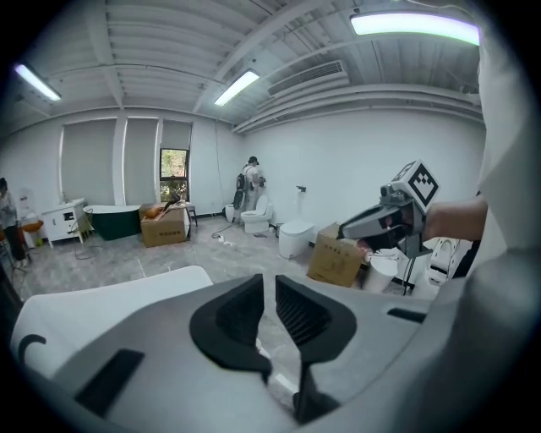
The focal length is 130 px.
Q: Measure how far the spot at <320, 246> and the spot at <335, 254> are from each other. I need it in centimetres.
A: 19.7 cm
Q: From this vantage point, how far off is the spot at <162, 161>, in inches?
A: 102.7 in
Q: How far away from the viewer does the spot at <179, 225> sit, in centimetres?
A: 198.5 cm
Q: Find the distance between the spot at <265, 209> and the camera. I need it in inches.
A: 116.4 in
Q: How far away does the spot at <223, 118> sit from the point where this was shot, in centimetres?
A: 296.0 cm
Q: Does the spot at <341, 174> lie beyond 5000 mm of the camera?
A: No
